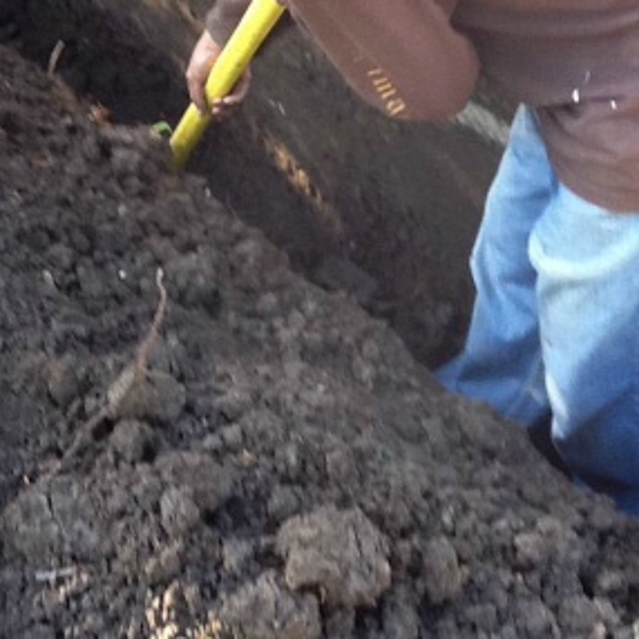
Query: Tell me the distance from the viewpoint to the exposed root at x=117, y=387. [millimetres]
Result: 2164mm
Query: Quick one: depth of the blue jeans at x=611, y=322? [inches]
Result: 92.3in
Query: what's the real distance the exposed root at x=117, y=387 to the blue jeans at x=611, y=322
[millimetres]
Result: 775mm
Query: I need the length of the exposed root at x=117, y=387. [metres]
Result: 0.334m
